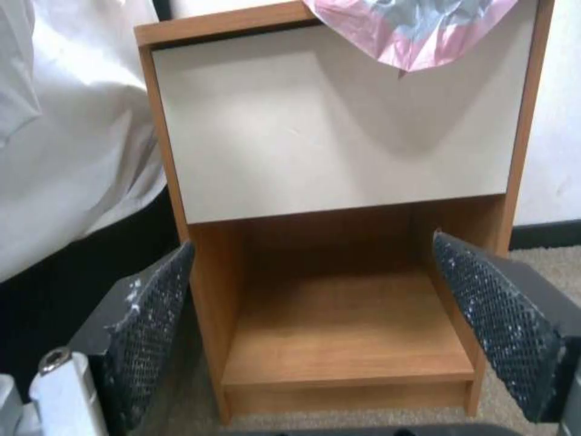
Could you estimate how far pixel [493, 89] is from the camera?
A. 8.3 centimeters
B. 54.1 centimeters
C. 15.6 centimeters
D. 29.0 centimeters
D. 29.0 centimeters
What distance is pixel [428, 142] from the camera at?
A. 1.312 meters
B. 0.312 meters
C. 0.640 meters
B. 0.312 meters
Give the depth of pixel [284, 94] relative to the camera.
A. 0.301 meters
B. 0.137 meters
A. 0.301 meters
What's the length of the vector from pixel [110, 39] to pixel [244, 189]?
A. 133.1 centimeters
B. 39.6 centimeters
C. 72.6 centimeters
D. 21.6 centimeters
D. 21.6 centimeters
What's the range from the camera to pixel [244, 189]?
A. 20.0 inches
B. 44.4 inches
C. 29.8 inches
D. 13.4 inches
D. 13.4 inches
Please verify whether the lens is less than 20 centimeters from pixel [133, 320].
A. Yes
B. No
A. Yes
